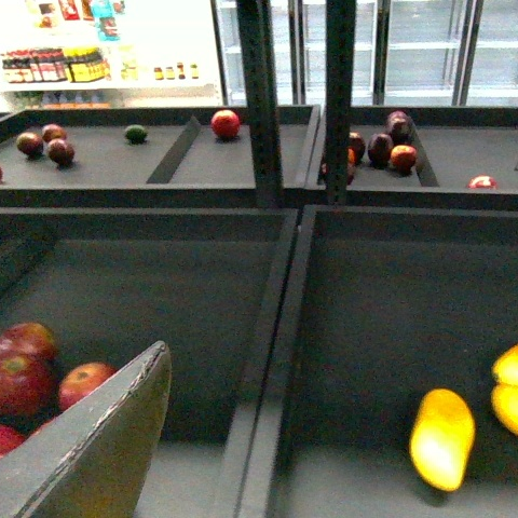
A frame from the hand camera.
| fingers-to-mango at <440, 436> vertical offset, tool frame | down: 314 millimetres |
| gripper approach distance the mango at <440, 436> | 224 millimetres |
